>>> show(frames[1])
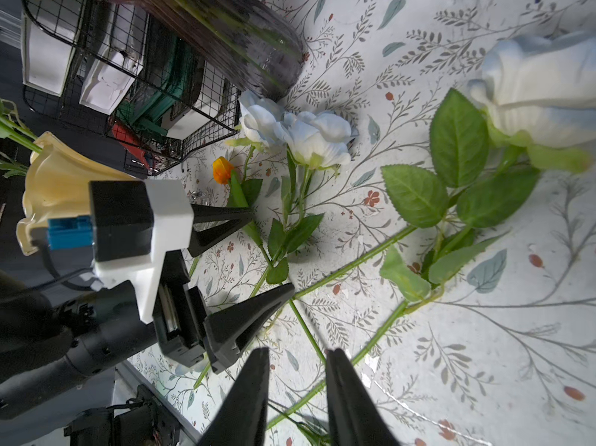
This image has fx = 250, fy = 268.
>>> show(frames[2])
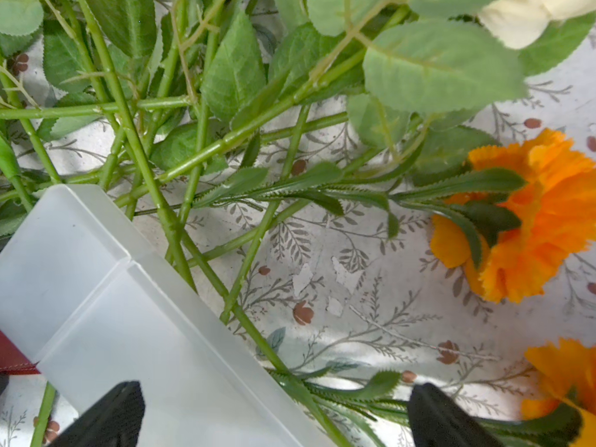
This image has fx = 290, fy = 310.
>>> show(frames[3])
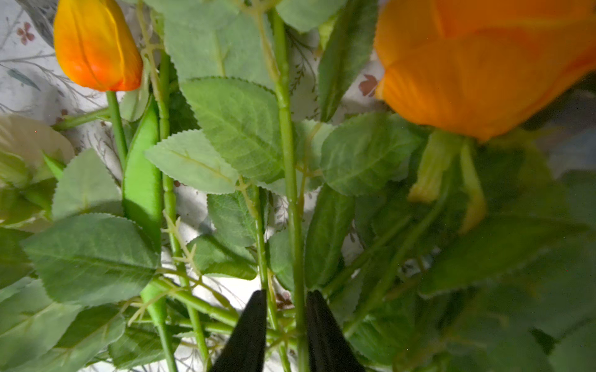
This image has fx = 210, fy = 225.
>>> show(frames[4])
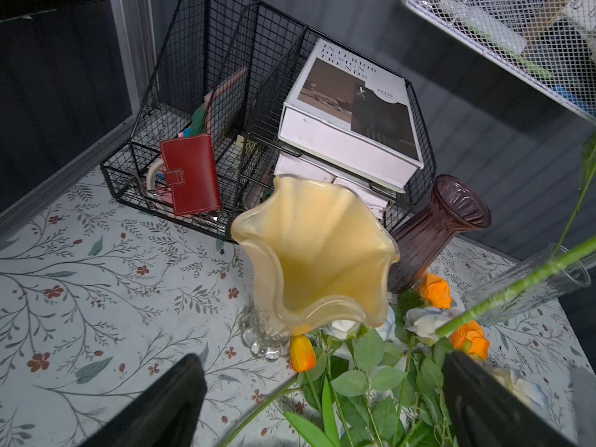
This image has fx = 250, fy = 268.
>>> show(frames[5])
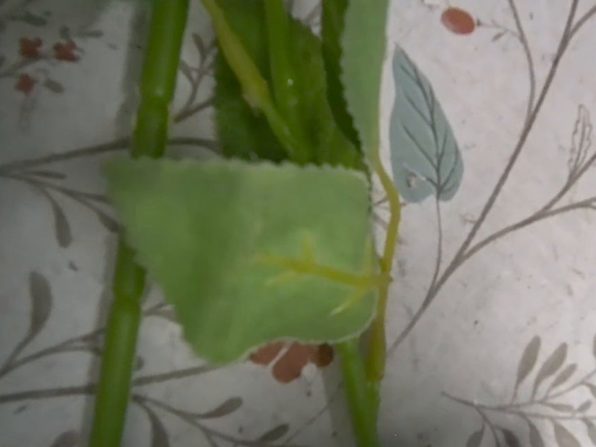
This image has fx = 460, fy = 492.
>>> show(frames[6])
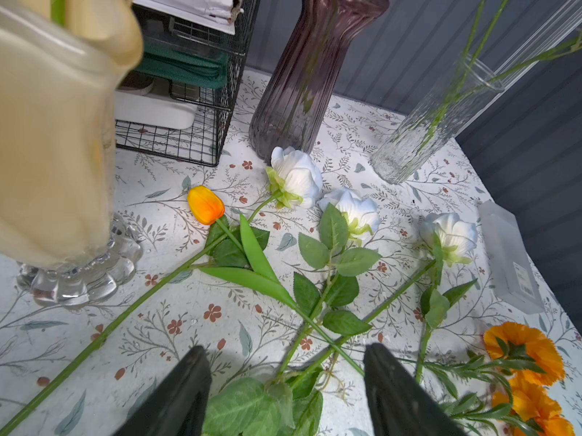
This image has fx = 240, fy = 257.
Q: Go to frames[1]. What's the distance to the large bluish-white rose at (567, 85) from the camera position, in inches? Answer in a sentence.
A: The range from the camera to the large bluish-white rose at (567, 85) is 4.9 inches.
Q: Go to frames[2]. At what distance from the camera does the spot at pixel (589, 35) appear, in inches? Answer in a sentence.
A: The distance between the lens and the spot at pixel (589, 35) is 6.7 inches.
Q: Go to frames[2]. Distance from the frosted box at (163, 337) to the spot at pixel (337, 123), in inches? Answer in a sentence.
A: The distance separating the spot at pixel (337, 123) and the frosted box at (163, 337) is roughly 5.4 inches.
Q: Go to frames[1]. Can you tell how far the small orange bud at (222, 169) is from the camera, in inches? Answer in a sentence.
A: The camera's distance to the small orange bud at (222, 169) comes out to 15.4 inches.
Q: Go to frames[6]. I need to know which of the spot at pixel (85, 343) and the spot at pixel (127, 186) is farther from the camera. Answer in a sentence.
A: For the spot at pixel (85, 343) versus the spot at pixel (127, 186), the deeper object is the spot at pixel (127, 186).
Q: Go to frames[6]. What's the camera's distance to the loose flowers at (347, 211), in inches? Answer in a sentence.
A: Looking through the camera, the loose flowers at (347, 211) are about 13.0 inches away.
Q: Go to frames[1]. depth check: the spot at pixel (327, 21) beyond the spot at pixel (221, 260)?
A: Nope
